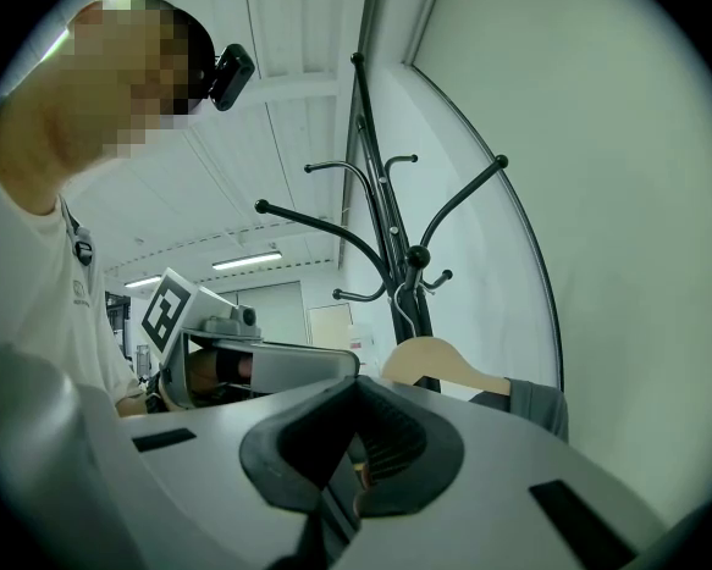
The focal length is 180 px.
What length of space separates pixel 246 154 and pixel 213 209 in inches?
38.89

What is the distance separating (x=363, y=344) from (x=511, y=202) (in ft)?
5.494

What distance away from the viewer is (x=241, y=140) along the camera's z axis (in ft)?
3.815

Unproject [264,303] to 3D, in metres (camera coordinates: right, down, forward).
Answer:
(-2.251, 0.452, 4.248)

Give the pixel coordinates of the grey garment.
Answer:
(537, 405)

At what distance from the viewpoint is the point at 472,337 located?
0.519m

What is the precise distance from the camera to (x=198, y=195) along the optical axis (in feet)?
5.150

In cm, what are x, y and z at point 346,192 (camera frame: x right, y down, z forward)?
(-11.0, -105.7, 196.6)

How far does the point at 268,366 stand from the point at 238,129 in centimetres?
182.5

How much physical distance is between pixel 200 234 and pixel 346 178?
2.333 m

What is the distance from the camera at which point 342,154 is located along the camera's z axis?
1380mm

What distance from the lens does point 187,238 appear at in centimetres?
223.0

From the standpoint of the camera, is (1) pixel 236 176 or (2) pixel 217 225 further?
(2) pixel 217 225

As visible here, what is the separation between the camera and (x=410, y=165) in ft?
2.118

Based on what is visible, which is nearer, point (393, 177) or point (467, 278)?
point (467, 278)

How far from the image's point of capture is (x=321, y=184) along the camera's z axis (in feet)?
6.393

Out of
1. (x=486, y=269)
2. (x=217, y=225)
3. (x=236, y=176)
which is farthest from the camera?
(x=217, y=225)

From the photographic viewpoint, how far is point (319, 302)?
13.671 feet
